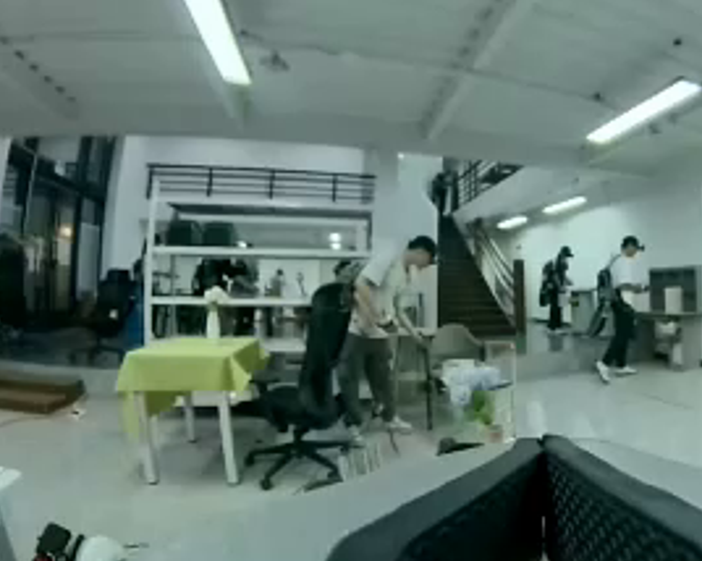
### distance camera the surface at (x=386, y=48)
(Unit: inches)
Around 108.1 in.

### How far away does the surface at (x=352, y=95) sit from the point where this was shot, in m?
Somewhere near 3.577 m.

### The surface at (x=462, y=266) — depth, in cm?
I'd say 685.0 cm.

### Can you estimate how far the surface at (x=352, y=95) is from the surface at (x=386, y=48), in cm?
Close to 86.3 cm.

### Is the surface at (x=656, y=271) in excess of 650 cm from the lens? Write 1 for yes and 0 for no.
0

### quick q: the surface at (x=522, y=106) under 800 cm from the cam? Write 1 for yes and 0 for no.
1

